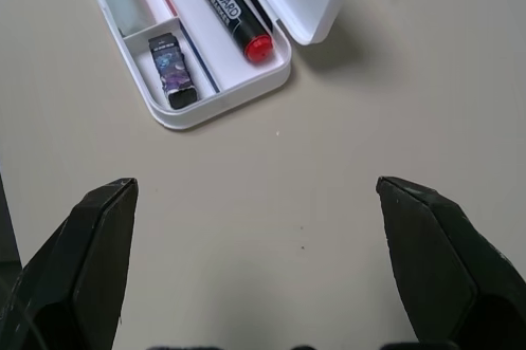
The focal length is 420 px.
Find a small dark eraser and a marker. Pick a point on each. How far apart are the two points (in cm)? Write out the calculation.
Small dark eraser: at (181, 94), depth ≈ 22.8 cm
Marker: at (251, 37), depth ≈ 23.5 cm
Gap in the image plane ≈ 5.1 cm
Depth gap = 23.5 - 22.8 = 0.7 cm
Total distance = √(gap in the image plane² + depth gap²) = √(5.1² + 0.7²) = 5.1 cm
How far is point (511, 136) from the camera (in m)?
0.213
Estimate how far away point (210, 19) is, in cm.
25.6
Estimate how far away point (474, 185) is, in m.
0.206
